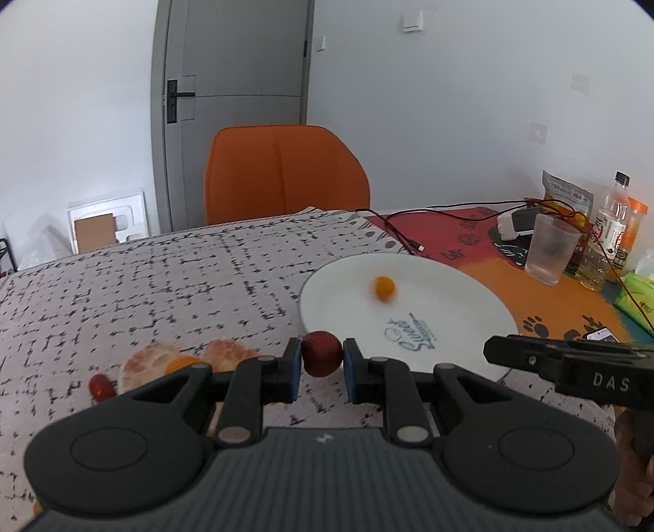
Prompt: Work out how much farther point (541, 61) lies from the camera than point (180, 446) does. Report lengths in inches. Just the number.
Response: 17.6

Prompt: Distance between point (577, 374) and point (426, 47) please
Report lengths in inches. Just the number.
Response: 44.5

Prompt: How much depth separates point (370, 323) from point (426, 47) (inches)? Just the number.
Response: 20.6

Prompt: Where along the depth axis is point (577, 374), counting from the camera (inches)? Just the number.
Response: 4.0

